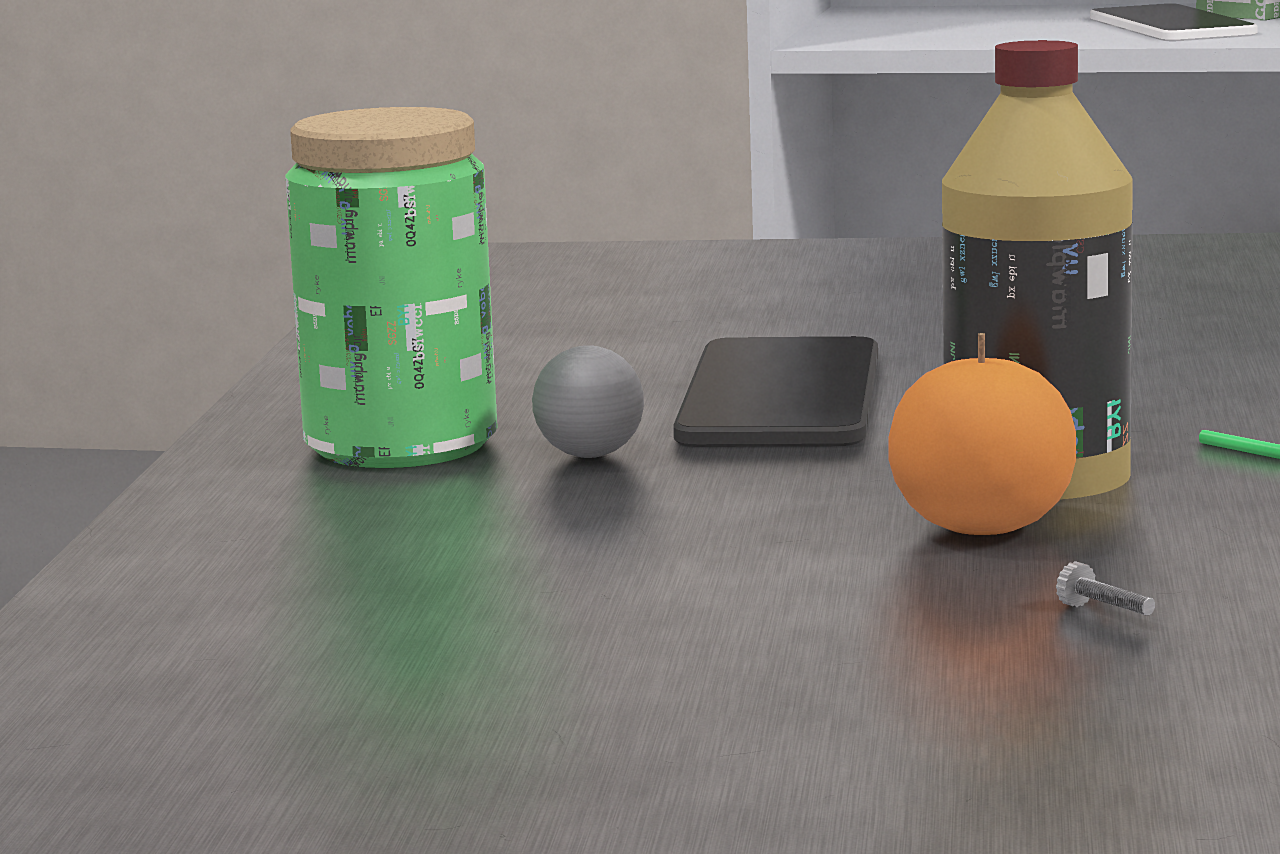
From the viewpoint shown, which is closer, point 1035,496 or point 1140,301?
point 1035,496

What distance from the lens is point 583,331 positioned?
4.465 feet

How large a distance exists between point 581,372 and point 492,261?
414 mm

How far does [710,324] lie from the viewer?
136.5 centimetres

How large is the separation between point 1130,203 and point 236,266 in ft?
12.20

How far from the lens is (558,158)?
451.2 cm

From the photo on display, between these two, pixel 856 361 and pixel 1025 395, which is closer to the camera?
pixel 1025 395

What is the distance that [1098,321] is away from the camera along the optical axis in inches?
41.46

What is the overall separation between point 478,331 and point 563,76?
3.37 metres

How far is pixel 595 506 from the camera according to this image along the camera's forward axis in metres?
1.08

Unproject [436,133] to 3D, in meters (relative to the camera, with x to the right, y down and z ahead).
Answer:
(-0.078, -0.112, 1.113)

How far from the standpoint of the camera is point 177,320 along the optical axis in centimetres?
473.0

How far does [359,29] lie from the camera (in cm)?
453.1

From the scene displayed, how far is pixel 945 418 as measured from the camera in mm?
998

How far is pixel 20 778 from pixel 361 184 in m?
0.34

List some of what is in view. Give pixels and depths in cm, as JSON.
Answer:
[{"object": "ball", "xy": [588, 401], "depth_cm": 112.0}, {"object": "jar", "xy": [391, 286], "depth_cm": 111.7}]

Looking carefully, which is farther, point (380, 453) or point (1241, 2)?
point (1241, 2)

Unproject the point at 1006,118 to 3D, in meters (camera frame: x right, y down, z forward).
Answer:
(0.133, -0.112, 1.051)
